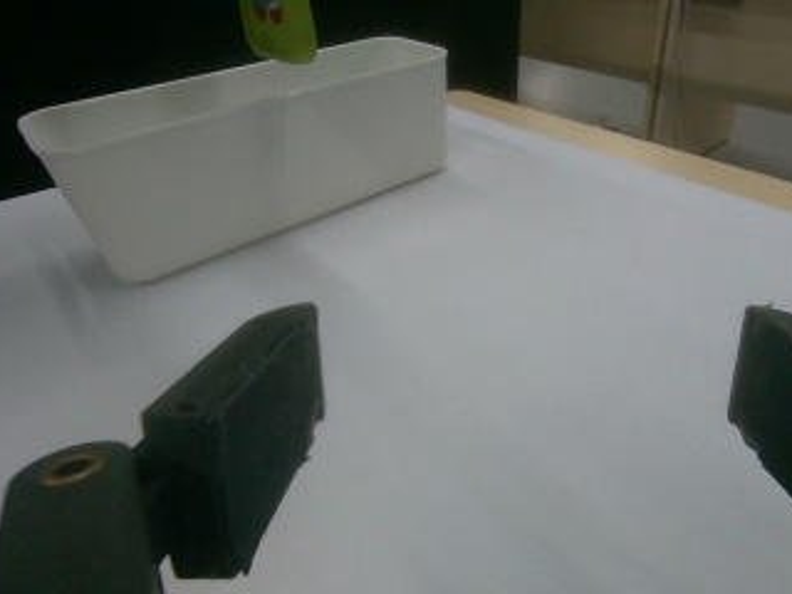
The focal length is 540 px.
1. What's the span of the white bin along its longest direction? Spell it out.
ten inches
